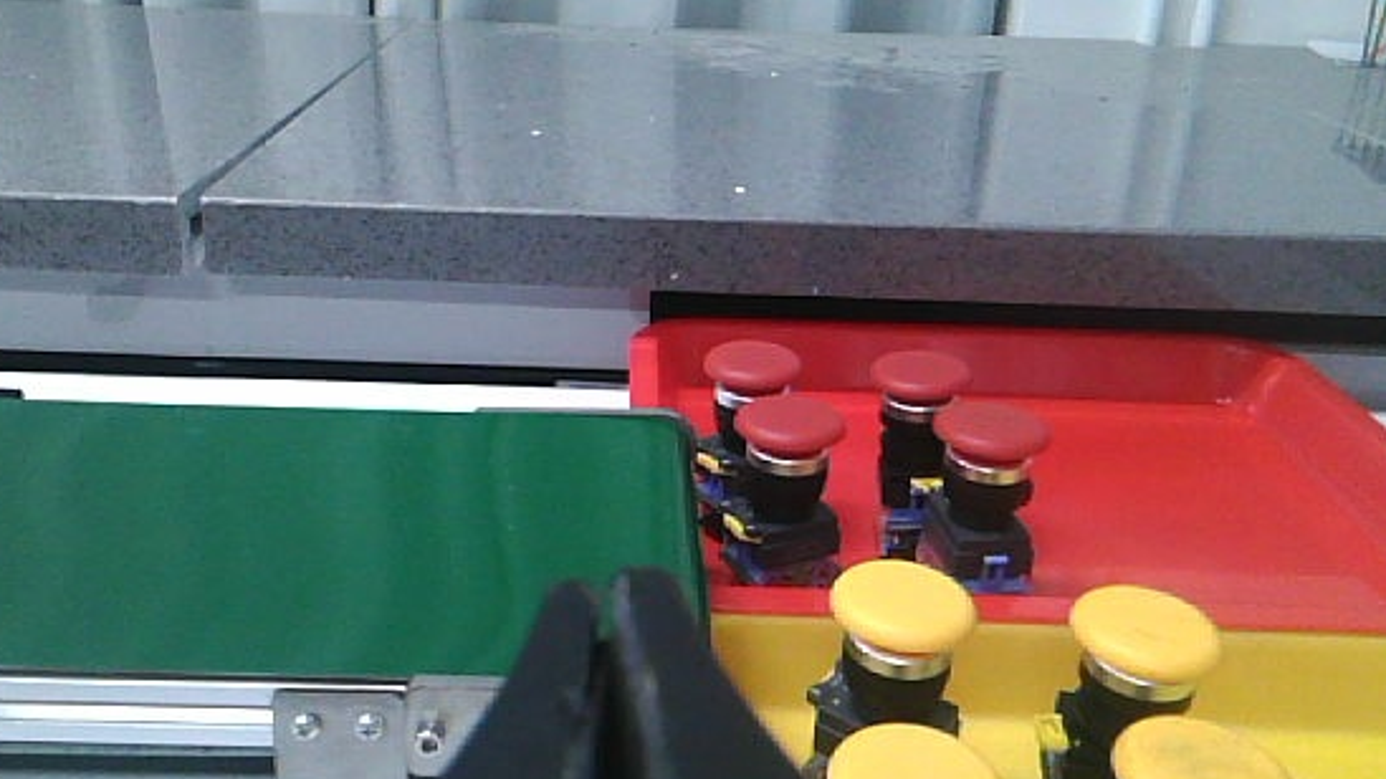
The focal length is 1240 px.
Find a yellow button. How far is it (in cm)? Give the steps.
Location: (909, 608)
Opposite edges: (830, 593), (974, 621)
Apparent size = √((974 - 830)² + (621 - 593)²) = 147 px
Real size ≈ 3.7 cm
Depth = focal length · real size / apparent size = 1240 · 3.7 / 147 = 31.2 cm
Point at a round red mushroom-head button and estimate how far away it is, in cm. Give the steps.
Location: (787, 426)
Opposite edges: (737, 426), (843, 426)
Apparent size = 843 - 737 = 106 px
Real size ≈ 3.6 cm
Depth = focal length · real size / apparent size = 1240 · 3.6 / 106 = 42.1 cm
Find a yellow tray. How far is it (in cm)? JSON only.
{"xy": [1331, 701], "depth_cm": 40.0}
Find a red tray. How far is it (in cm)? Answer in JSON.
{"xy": [1212, 474], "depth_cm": 55.9}
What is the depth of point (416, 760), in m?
0.311
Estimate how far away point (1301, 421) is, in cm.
57.8
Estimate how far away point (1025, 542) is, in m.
0.433
